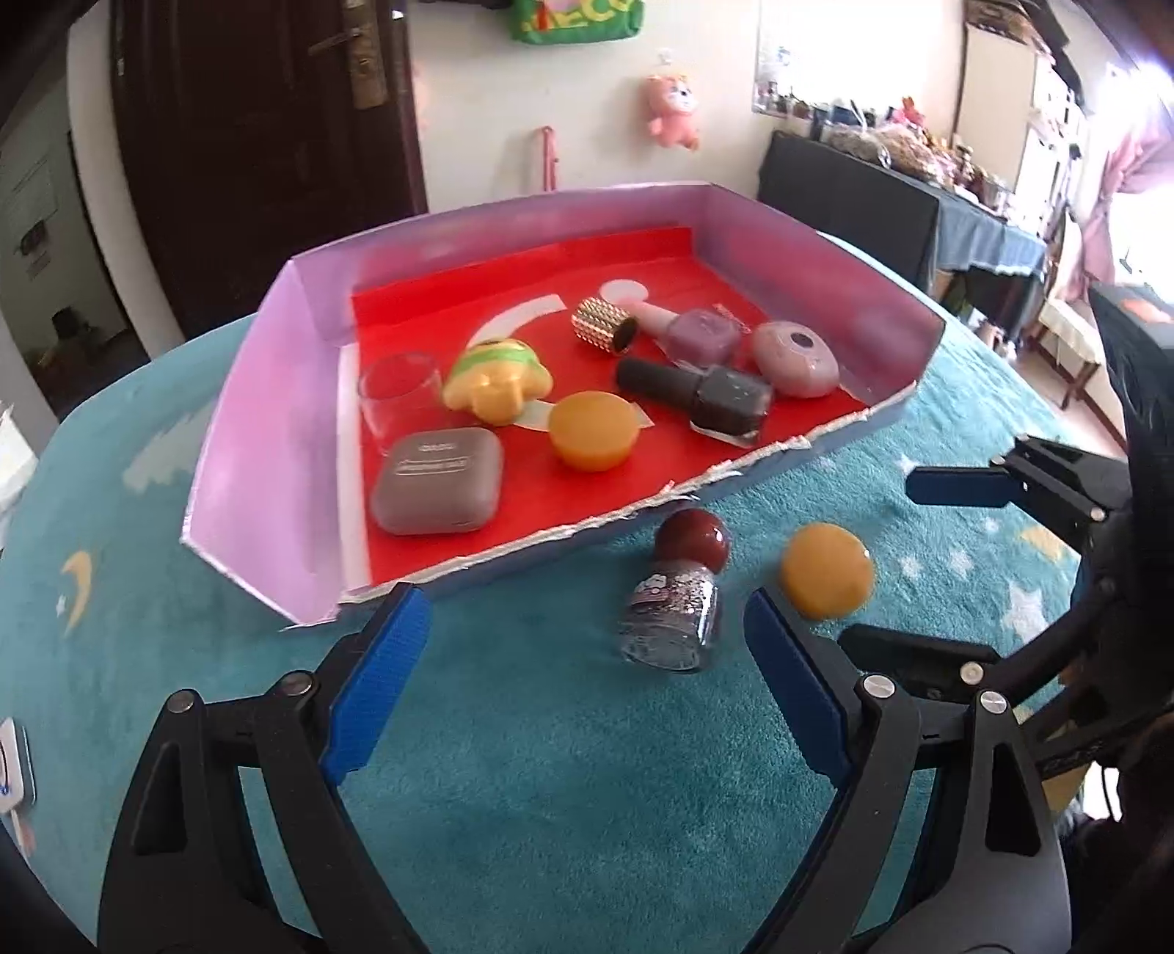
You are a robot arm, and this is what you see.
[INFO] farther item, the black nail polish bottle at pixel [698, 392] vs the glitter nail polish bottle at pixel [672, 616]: the black nail polish bottle
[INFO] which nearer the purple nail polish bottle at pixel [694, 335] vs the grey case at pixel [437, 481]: the grey case
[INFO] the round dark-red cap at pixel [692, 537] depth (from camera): 14.2 cm
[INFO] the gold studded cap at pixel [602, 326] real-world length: 3.5 cm
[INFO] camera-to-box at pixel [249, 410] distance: 14.1 cm
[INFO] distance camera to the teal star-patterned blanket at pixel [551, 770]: 11.3 cm
